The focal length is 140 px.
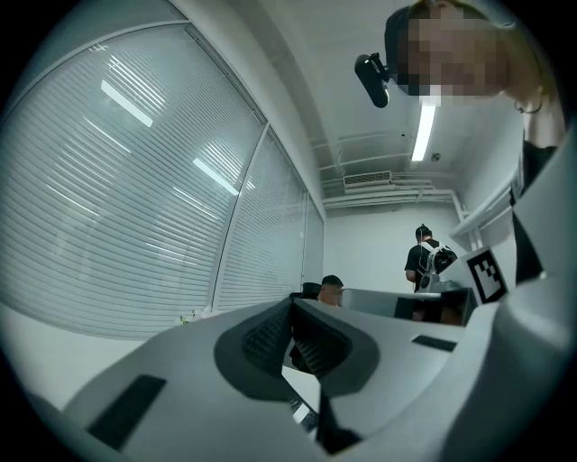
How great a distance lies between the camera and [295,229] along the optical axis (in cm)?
142.0

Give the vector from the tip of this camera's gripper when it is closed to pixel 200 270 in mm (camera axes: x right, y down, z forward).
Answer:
(-380, 112, 398)

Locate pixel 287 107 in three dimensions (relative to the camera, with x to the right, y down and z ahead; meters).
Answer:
(-0.017, -1.566, 1.378)

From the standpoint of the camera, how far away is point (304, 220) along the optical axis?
1685mm

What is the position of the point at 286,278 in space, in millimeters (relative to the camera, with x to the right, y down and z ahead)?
(-20, 418, 1167)

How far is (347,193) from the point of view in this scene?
95.65 inches

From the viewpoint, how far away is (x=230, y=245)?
0.64 metres

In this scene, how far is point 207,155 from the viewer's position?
1.796ft

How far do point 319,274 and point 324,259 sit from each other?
0.40 meters

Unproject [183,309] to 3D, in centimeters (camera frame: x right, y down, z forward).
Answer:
(-41.0, 30.8, 41.0)

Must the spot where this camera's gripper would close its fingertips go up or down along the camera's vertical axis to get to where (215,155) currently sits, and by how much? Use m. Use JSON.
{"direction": "up", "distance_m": 0.433}

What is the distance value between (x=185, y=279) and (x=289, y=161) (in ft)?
4.68

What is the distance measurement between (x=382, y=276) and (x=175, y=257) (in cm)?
256.6

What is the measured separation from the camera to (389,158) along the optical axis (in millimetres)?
1924

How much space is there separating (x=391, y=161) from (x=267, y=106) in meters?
2.30

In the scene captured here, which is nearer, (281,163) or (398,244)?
(281,163)

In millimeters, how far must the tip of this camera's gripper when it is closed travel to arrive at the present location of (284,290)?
1103

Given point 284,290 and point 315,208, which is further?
point 315,208

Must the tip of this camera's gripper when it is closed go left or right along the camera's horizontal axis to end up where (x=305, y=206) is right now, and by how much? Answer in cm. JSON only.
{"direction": "right", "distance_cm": 21.1}

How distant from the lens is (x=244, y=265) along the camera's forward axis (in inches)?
29.30

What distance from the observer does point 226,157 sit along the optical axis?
2.158 feet

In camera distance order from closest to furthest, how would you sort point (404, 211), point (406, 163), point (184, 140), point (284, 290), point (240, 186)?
point (184, 140) → point (240, 186) → point (284, 290) → point (406, 163) → point (404, 211)

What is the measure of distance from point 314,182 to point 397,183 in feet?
5.14

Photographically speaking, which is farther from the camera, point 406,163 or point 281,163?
point 406,163

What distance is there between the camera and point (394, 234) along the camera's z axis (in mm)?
2121

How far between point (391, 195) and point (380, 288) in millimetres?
1621

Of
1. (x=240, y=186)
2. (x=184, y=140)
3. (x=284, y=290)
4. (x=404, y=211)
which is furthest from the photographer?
(x=404, y=211)
